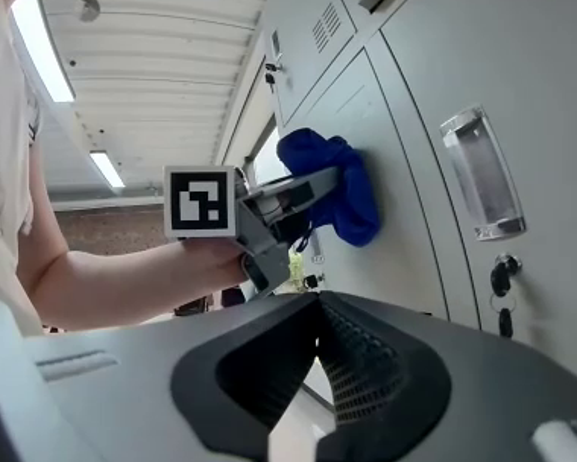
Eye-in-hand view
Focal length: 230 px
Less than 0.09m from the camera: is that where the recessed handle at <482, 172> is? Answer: no
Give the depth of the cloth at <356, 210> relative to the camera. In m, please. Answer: 0.250m
